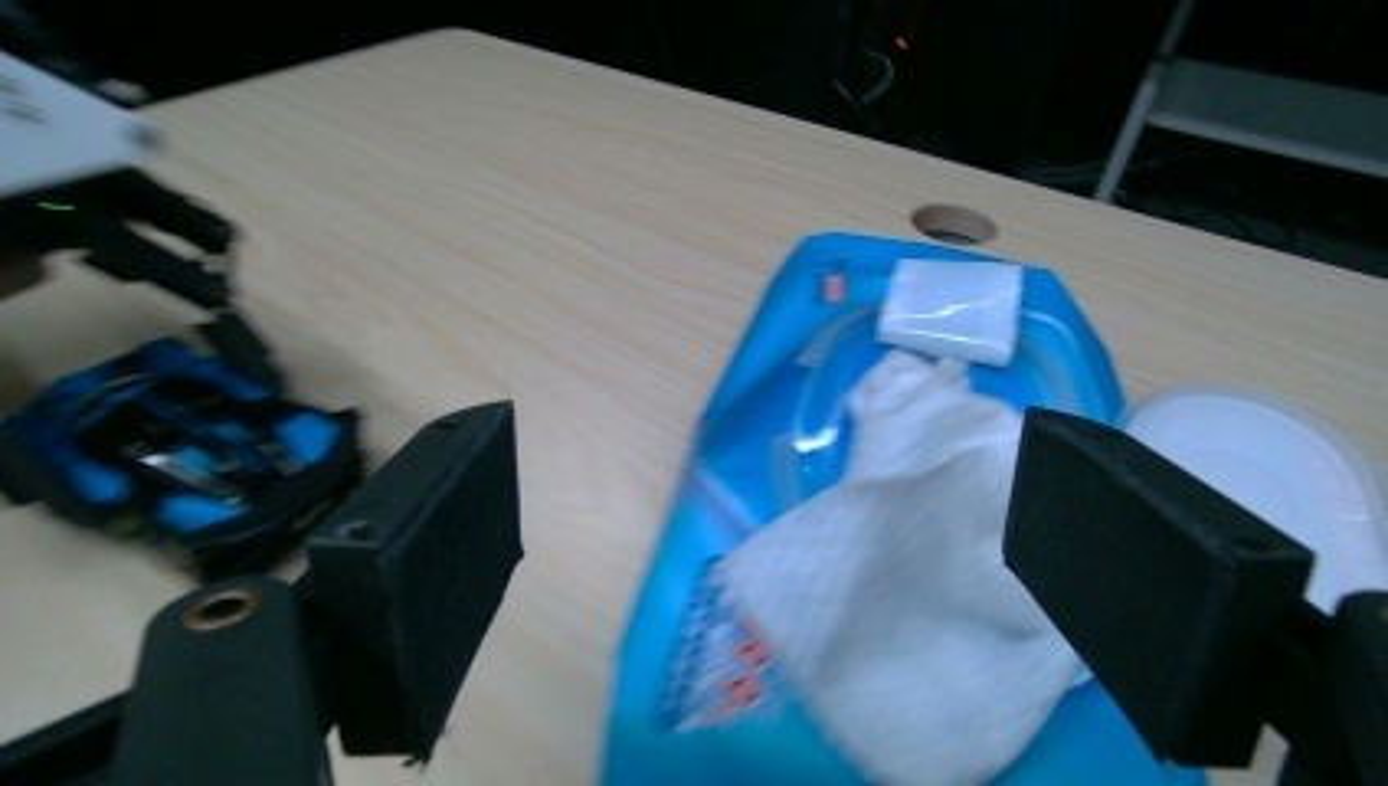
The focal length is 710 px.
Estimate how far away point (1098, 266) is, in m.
0.366
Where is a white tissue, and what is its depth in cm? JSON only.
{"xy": [950, 306], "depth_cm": 20.4}
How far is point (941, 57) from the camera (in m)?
1.901
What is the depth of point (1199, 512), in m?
0.070
